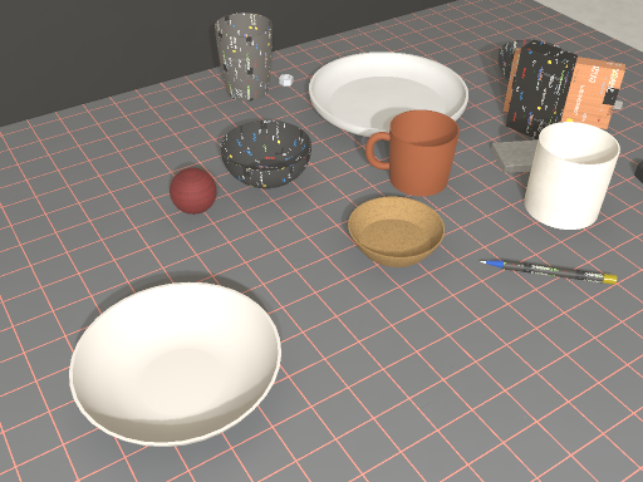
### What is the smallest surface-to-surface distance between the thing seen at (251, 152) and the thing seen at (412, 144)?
2.7 inches

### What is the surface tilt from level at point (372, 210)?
62 degrees

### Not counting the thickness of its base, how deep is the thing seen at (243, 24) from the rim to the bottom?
4.0 inches

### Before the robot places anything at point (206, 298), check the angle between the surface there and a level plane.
54 degrees

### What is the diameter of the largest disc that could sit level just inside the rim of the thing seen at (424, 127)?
3.3 inches

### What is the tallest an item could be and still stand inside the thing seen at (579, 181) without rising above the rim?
3.6 inches

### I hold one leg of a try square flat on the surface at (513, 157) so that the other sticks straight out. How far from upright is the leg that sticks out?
0 degrees

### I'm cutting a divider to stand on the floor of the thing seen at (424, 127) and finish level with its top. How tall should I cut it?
3.0 inches

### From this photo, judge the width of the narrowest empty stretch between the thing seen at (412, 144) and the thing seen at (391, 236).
1.6 inches

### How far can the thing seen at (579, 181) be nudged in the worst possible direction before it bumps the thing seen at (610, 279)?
3.1 inches

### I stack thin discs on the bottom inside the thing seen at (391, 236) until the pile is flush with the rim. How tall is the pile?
0.9 inches

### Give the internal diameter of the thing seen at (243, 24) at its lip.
3.2 inches

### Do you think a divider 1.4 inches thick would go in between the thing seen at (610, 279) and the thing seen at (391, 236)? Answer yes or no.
yes

